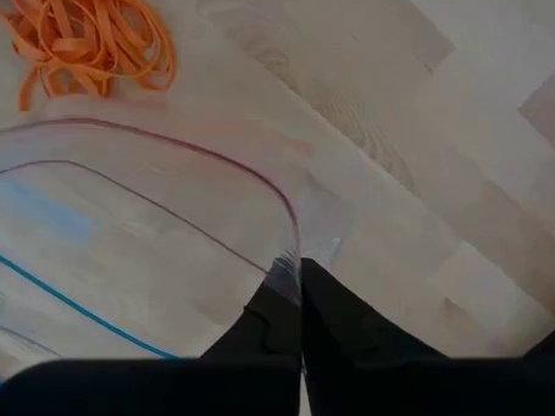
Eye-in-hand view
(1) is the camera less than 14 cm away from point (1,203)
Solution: nope
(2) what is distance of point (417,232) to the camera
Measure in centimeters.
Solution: 30 cm
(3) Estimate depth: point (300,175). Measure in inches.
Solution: 11 in
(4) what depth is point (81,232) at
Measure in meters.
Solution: 0.28 m
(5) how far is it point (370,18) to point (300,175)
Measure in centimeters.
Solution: 11 cm
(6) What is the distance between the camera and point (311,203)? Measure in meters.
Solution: 0.28 m
